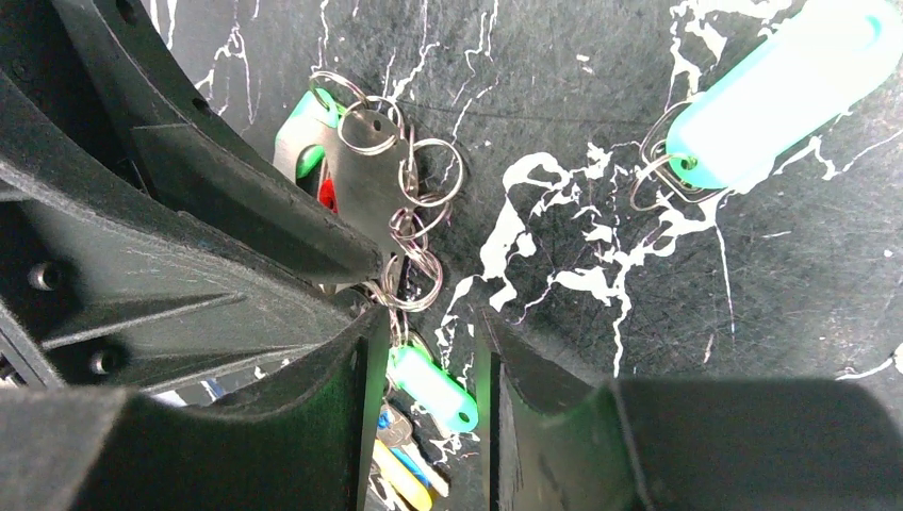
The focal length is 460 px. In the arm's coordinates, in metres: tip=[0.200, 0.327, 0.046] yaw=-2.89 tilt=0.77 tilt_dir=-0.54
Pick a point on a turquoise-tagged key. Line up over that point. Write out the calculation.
Turquoise-tagged key: at (828, 58)
Going straight down, the gripper lands at: (476, 284)
Offset right in the image ≈ 0.089 m
Offset up in the image ≈ 0.074 m
Image right, in the arm's axes = (cos(yaw), sin(yaw)) = (cos(-2.89), sin(-2.89)) = (-0.969, -0.249)
Image up, in the arm's axes = (-sin(yaw), cos(yaw)) = (0.249, -0.969)
Move = offset right · image right + offset up · image up = 0.089 · (-0.969, -0.249) + 0.074 · (0.249, -0.969) = (-0.068, -0.094) m
New position = tip + move = (0.200, 0.327) + (-0.068, -0.094) = (0.132, 0.233) m
Distance to move = √((-0.068)² + (-0.094)²) = 0.116 m
Lined up already (within 0.02 m)? 0.116 ≥ 0.02, so no
